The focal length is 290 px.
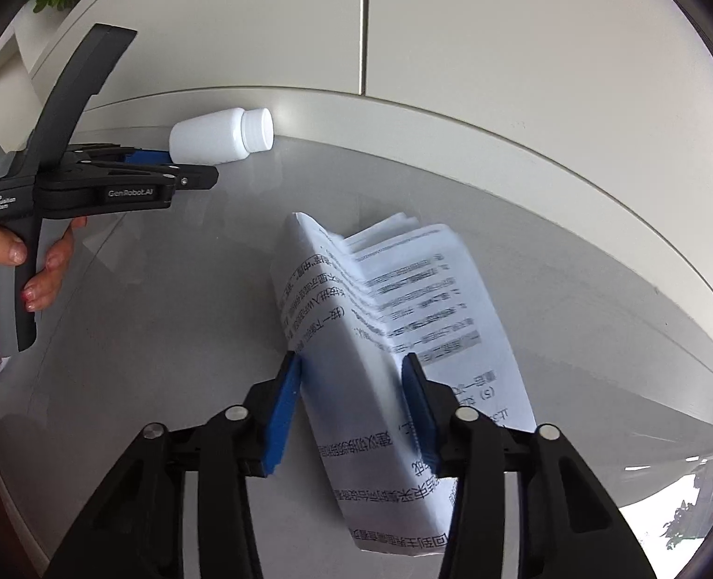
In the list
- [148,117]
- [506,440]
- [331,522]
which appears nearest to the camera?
[506,440]

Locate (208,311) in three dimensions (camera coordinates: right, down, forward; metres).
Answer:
(-0.079, 0.012, 0.139)

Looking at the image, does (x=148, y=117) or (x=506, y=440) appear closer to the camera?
(x=506, y=440)

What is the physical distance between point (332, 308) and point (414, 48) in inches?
5.84

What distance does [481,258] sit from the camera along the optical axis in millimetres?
153

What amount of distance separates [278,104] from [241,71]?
44 mm

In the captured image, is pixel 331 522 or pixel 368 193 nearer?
pixel 331 522

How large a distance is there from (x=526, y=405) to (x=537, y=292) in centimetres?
6.6

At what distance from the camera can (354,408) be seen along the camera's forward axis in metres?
0.093

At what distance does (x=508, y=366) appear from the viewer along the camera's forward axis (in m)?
0.124

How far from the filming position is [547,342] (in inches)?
5.14

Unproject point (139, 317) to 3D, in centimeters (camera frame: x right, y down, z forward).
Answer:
(-13.1, 1.7, 13.6)

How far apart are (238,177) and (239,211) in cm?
3.6

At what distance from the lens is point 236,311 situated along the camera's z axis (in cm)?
13.9

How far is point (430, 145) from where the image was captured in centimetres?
17.1

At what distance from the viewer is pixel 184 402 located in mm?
116

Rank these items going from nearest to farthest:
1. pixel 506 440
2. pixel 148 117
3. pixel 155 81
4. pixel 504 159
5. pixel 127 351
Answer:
1. pixel 506 440
2. pixel 127 351
3. pixel 504 159
4. pixel 155 81
5. pixel 148 117

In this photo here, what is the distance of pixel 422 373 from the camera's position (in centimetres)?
9.8

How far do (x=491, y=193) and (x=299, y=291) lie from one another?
152 millimetres

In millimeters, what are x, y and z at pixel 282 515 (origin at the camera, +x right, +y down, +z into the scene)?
(-32, 100, 95)

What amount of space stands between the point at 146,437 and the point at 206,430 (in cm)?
2.0

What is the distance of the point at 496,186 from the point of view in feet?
0.573

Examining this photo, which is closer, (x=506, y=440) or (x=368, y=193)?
(x=506, y=440)
